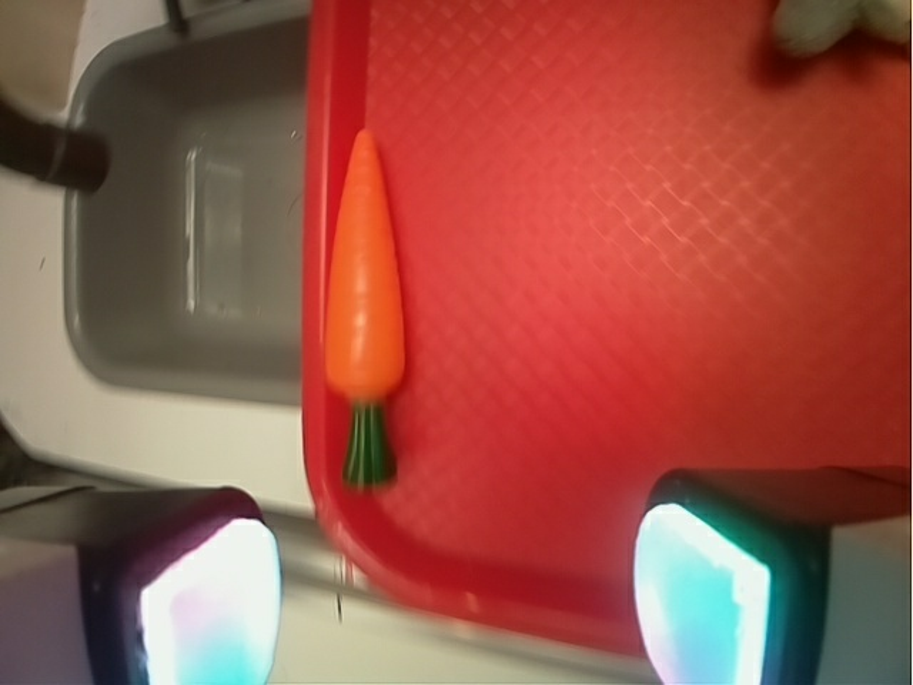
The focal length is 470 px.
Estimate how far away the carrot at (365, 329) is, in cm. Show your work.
Actual span ≈ 14.1 cm
Endpoints: (365, 130), (365, 485)
Span in pixels = 485 - 130 = 355 px
Depth = focal length × actual span / span in pixels = 470 × 14.1 / 355 = 18.7 cm
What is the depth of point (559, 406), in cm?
17.9
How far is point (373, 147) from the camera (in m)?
0.19
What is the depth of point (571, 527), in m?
0.18
